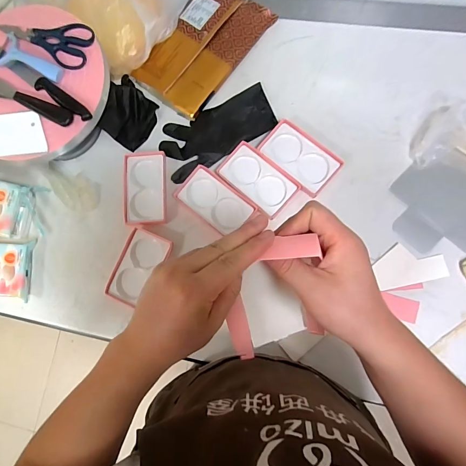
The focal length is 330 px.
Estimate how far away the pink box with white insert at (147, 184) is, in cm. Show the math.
Edge pixels: (144, 153), (144, 225)
True size ≈ 14.5 cm
Size in pixels = 225 − 153 = 72 px
Distance from the camera = focal length × true size ÷ size in pixels = 330 × 14.5 ÷ 72 = 66.5 cm
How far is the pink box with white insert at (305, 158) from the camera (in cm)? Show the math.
Edge pixels: (271, 131), (328, 181)
True size ≈ 14.8 cm
Size in pixels = √((328 − 271)² + (181 − 131)²) = 76 px
Distance from the camera = focal length × true size ÷ size in pixels = 330 × 14.8 ÷ 76 = 64.3 cm
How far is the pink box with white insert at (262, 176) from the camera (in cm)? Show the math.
Edge pixels: (228, 157), (285, 205)
True size ≈ 14.6 cm
Size in pixels = √((285 − 228)² + (205 − 157)²) = 75 px
Distance from the camera = focal length × true size ÷ size in pixels = 330 × 14.6 ÷ 75 = 64.2 cm
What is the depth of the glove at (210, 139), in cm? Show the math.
Edge pixels: (165, 155), (271, 107)
True size ≈ 23.7 cm
Size in pixels = √((271 − 165)² + (155 − 107)²) = 116 px
Distance from the camera = focal length × true size ÷ size in pixels = 330 × 23.7 ÷ 116 = 67.4 cm
